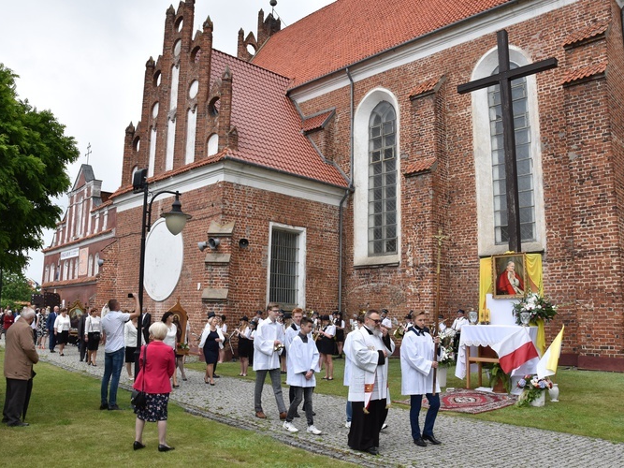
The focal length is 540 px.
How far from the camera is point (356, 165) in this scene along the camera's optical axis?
19.4 meters

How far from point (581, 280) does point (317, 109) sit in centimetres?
1191

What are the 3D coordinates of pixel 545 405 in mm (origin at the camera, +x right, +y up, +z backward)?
(3938, -2890, -9103)

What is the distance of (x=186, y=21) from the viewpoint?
19.6 m

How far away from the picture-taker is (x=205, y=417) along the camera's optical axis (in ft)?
27.7

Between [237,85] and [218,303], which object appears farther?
[237,85]

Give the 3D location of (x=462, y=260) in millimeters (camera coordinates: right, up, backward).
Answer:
(4469, -791, -16060)

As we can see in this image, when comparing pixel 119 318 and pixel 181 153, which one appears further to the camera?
pixel 181 153

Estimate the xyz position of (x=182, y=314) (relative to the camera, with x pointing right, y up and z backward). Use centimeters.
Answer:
(-346, -214, -1456)

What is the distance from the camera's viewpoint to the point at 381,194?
61.1 ft

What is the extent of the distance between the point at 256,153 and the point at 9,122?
9.66 metres

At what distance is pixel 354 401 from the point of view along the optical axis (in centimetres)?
663

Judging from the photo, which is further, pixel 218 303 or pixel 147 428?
pixel 218 303

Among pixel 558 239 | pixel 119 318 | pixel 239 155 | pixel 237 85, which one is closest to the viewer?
pixel 119 318

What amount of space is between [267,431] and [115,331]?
3513mm

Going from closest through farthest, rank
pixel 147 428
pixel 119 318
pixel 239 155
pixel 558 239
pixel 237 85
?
1. pixel 147 428
2. pixel 119 318
3. pixel 558 239
4. pixel 239 155
5. pixel 237 85

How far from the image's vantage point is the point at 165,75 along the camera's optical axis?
66.2 feet

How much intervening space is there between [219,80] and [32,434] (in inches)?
518

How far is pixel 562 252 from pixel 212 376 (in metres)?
9.24

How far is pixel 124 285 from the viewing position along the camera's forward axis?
20258mm

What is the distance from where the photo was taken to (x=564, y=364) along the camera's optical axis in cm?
1332

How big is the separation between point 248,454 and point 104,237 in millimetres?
31669

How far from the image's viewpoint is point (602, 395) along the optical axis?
9.60 meters
